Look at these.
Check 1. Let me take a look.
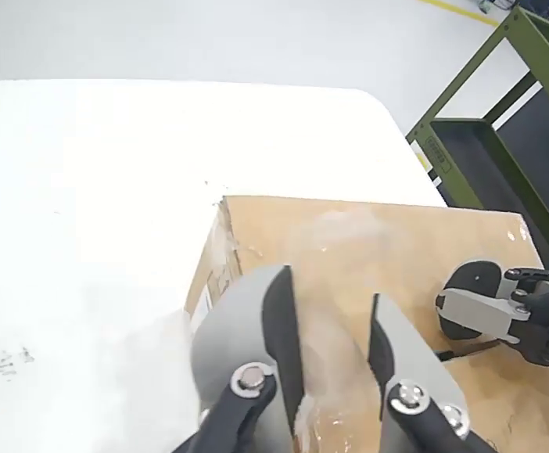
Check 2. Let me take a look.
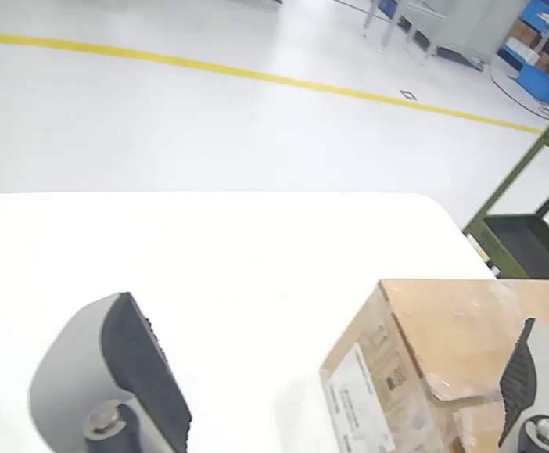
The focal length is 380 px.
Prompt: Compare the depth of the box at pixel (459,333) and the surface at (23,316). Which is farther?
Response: The surface at (23,316).

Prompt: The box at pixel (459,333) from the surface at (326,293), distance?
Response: Approx. 23.5 cm.

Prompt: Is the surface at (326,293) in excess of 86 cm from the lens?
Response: No.

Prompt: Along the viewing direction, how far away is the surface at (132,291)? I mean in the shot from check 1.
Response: Approx. 35.4 cm.

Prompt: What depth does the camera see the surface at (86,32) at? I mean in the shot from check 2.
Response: Approx. 222.4 cm.

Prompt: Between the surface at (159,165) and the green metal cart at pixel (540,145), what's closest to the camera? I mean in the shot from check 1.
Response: The surface at (159,165).

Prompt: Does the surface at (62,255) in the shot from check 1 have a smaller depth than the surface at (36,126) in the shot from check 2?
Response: Yes.

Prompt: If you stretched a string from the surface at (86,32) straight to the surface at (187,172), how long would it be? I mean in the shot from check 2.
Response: Approx. 112.0 cm.

